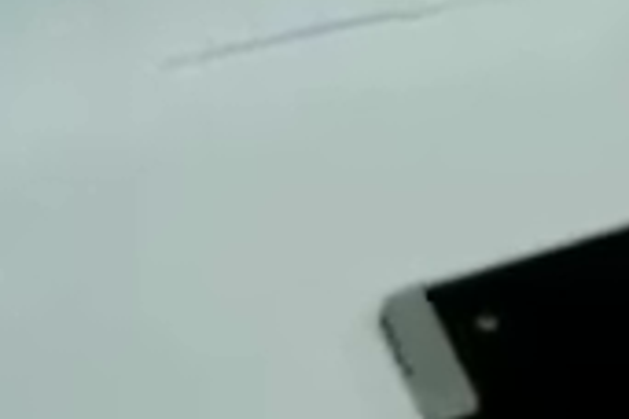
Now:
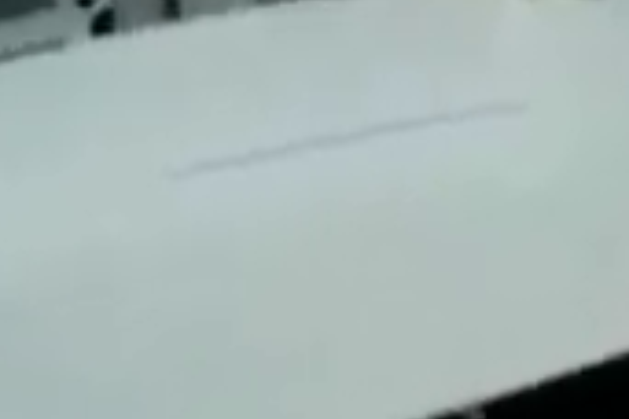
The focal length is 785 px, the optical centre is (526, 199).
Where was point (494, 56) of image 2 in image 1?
out of view
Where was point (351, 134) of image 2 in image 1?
[362, 20]
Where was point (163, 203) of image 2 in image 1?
[171, 89]
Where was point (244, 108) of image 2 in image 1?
out of view
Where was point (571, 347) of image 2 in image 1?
[577, 219]
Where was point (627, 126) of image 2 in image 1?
out of view
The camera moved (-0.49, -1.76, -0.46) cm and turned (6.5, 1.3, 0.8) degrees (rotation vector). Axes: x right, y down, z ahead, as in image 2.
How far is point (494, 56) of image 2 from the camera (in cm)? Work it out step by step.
In image 1: out of view, so can't triangulate
Depth by eye ≈ 76.7 cm
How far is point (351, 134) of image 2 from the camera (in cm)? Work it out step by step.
In image 1: (362, 20)
Lens distortion: too large to triangulate
Depth by eye ≈ 57.3 cm
